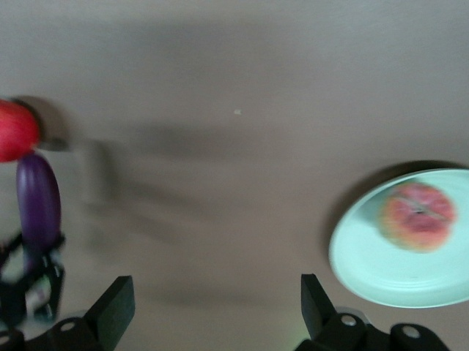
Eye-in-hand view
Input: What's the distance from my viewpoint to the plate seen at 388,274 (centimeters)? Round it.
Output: Roughly 40 cm
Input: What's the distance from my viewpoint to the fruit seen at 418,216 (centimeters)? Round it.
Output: Roughly 29 cm
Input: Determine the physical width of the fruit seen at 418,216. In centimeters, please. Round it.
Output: Roughly 7 cm
